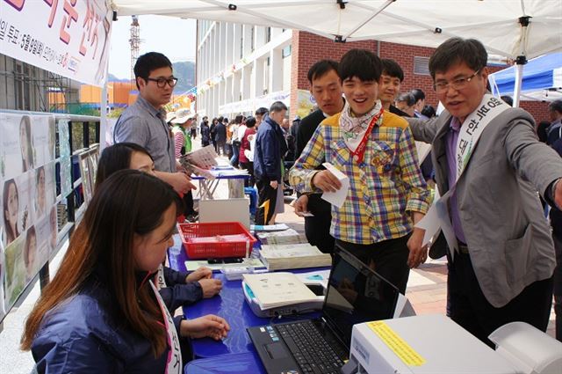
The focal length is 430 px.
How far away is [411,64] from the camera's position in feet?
41.6

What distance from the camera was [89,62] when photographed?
314 centimetres

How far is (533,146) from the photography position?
1.36 metres

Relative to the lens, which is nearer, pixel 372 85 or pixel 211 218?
pixel 372 85

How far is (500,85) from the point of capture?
25.5 ft

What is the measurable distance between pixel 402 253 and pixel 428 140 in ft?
1.96

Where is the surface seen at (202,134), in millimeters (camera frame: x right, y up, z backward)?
(-4330, 2903, -23641)

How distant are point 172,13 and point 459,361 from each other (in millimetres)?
4073

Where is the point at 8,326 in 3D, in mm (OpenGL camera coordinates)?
(-1833, -939, -2885)

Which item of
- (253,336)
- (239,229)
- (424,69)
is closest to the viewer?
(253,336)

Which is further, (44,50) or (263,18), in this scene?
(263,18)

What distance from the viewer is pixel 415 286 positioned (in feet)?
13.3

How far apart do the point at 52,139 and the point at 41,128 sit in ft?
0.79

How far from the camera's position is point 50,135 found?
2613 millimetres

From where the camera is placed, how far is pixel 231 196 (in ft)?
24.0

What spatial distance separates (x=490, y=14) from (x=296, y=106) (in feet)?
25.5

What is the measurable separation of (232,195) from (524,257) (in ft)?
19.5

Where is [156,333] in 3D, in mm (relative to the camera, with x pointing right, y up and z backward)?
(-329, -387, -1138)

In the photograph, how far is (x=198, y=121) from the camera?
42719 mm

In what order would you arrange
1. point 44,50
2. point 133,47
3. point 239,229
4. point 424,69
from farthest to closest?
point 133,47, point 424,69, point 239,229, point 44,50

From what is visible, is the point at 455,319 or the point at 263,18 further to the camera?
the point at 263,18

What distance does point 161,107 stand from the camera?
9.59ft

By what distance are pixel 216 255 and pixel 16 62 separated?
8.50ft
